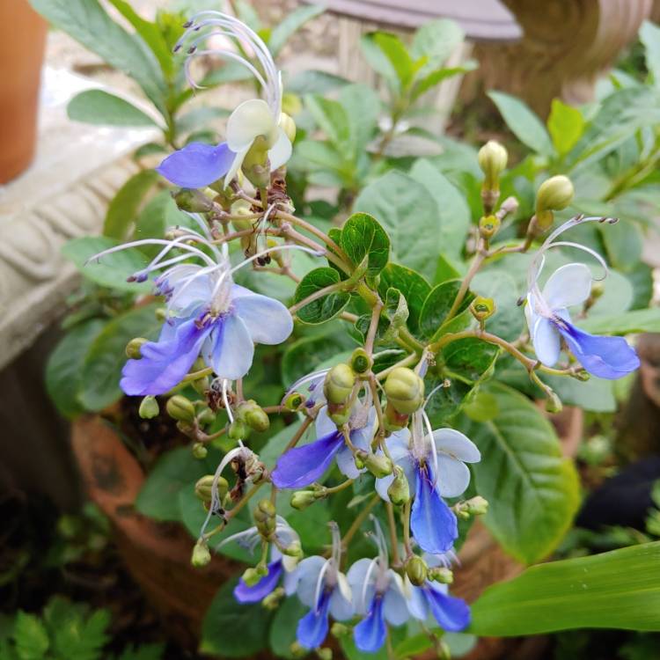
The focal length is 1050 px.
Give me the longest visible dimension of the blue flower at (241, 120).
I'd guess 4.6 cm.

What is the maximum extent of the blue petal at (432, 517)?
It's about 2.5 cm long.

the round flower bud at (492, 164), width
0.9 cm wide.

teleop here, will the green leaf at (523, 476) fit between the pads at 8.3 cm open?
Yep

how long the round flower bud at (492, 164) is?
Best guess, 1.7 cm.

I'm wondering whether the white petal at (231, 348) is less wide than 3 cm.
Yep

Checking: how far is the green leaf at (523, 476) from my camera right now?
Somewhere near 41.9 cm.

